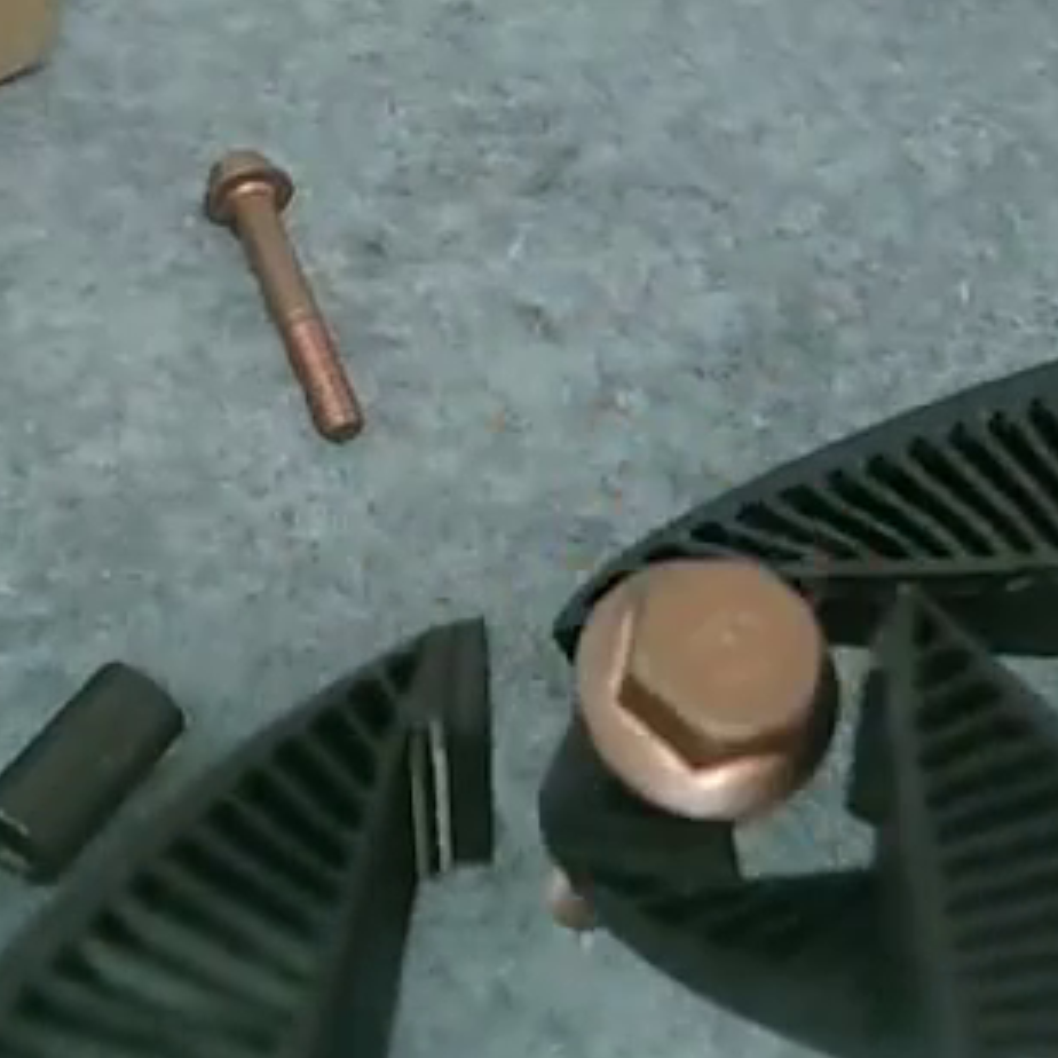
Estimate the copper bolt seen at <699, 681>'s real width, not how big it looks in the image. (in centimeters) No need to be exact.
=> ~2 cm.
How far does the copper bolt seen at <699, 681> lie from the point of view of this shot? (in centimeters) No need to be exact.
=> ~12 cm.
